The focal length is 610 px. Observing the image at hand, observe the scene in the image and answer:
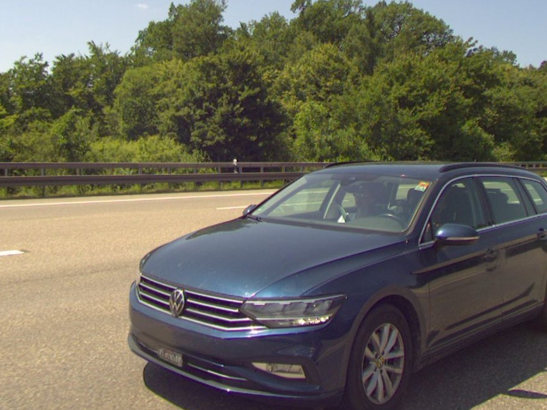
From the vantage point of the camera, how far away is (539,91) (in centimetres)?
6584

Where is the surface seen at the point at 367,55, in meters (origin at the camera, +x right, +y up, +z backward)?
(9.74, 15.29, -65.48)

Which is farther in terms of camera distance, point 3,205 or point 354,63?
point 354,63

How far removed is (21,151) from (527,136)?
4864 cm

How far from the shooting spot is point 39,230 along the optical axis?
36.4 feet

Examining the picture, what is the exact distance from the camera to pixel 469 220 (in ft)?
16.9

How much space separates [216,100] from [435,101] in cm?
2300

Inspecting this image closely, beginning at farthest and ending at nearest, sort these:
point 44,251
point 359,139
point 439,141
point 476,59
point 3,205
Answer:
point 476,59, point 439,141, point 359,139, point 3,205, point 44,251

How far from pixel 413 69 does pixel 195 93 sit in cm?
2480

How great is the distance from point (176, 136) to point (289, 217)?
29602mm

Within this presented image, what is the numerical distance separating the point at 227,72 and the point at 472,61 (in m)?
35.4

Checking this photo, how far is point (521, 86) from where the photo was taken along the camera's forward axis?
5822cm

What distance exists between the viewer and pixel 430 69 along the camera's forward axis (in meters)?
49.9

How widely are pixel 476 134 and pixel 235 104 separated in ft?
94.9

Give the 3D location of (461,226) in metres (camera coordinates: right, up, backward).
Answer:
(1.26, -0.13, -4.39)

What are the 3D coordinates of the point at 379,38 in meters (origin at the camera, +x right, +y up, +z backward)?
(10.97, 16.90, -65.13)

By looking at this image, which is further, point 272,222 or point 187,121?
point 187,121

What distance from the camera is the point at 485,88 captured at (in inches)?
2340

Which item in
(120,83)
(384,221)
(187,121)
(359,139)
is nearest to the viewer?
(384,221)

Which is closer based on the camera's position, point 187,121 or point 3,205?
point 3,205

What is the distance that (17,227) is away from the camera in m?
11.4

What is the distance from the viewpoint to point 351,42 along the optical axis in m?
66.3

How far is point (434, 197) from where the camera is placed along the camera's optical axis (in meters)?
4.66
